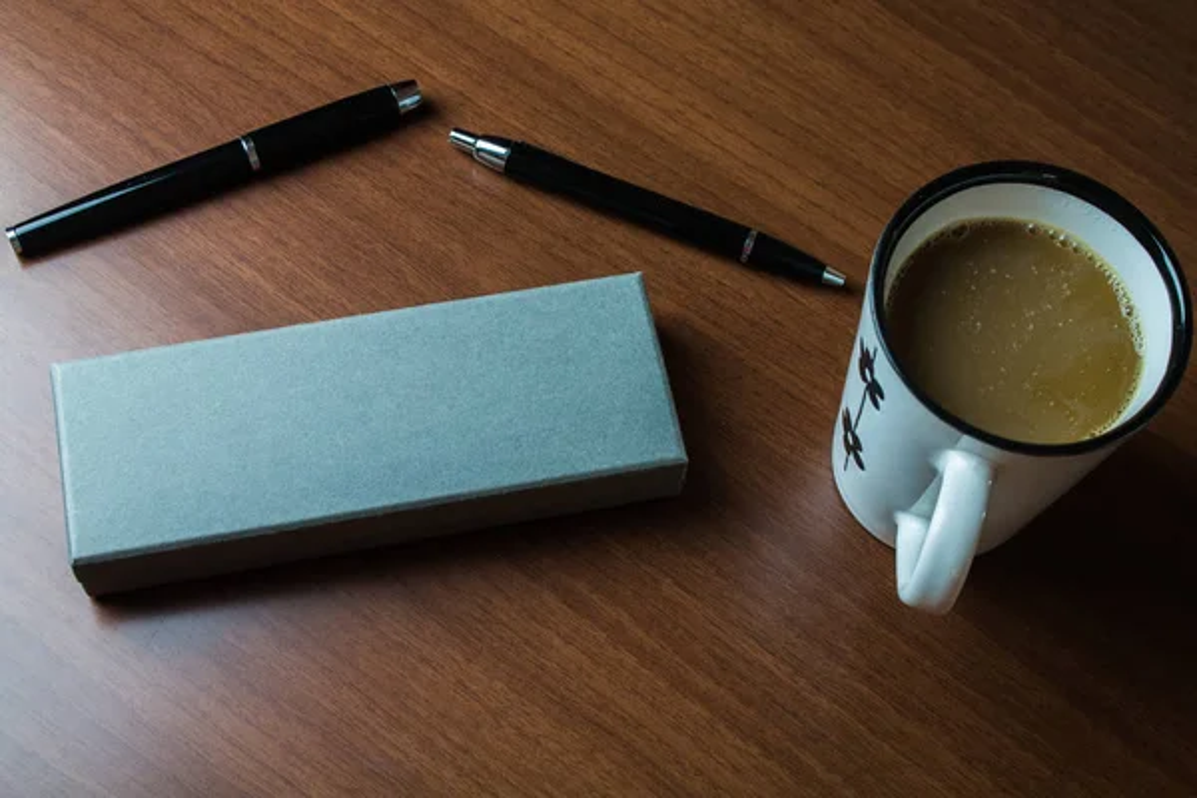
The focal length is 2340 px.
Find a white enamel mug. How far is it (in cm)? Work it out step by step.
Position in the image: (940, 449)
Endpoints: (900, 597), (1100, 186)
Size in pixels = √((1100 - 900)² + (597 - 186)²) = 457 px
Real size ≈ 12.5 cm
Depth = focal length × real size / size in pixels = 2340 × 12.5 / 457 = 64.0 cm
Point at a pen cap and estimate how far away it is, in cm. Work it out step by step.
Position in the image: (334, 126)
Endpoints: (258, 154), (419, 94)
Size in pixels = √((419 - 258)² + (154 - 94)²) = 172 px
Real size ≈ 5.4 cm
Depth = focal length × real size / size in pixels = 2340 × 5.4 / 172 = 73.5 cm
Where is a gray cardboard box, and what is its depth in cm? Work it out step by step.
Position in the image: (364, 431)
Endpoints: (64, 479), (663, 384)
Size in pixels = √((663 - 64)² + (479 - 384)²) = 606 px
Real size ≈ 17.6 cm
Depth = focal length × real size / size in pixels = 2340 × 17.6 / 606 = 68.0 cm
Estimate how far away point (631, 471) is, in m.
0.677
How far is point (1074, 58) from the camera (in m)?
0.762
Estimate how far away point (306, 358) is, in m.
0.685
